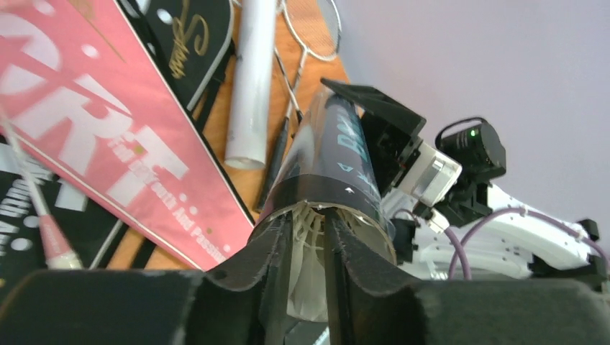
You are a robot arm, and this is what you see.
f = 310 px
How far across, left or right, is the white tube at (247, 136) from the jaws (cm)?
10.1cm left.
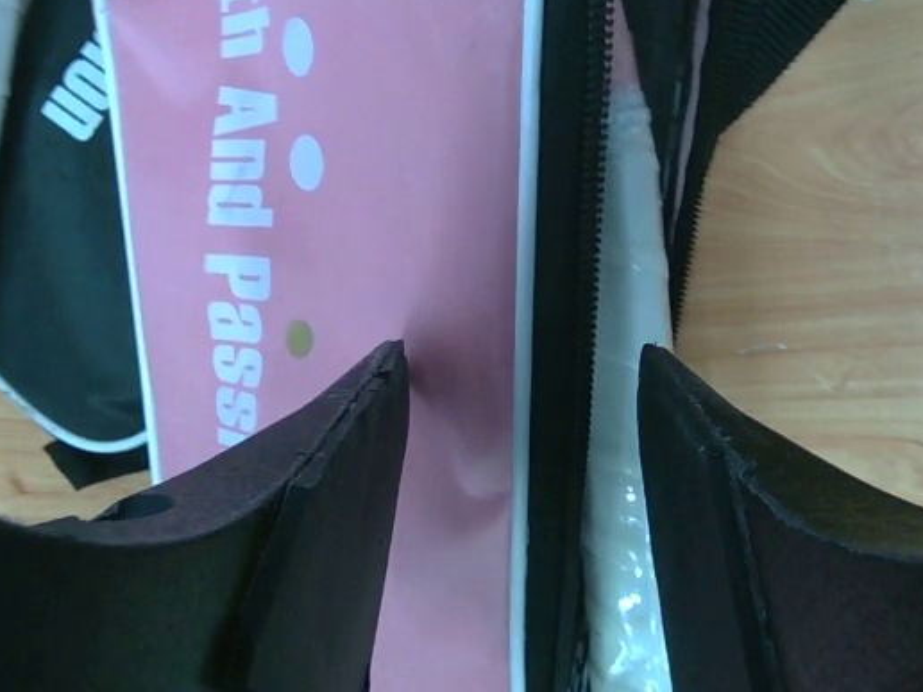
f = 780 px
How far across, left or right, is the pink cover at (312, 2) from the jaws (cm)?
4.3cm left.
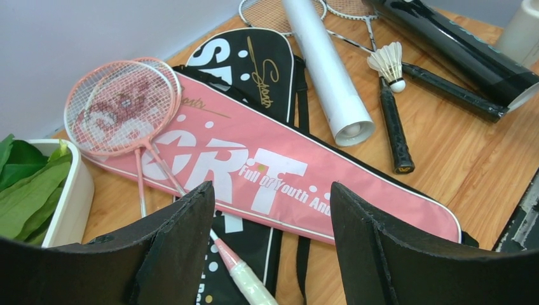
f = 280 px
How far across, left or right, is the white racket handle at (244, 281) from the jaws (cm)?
3.5cm left.
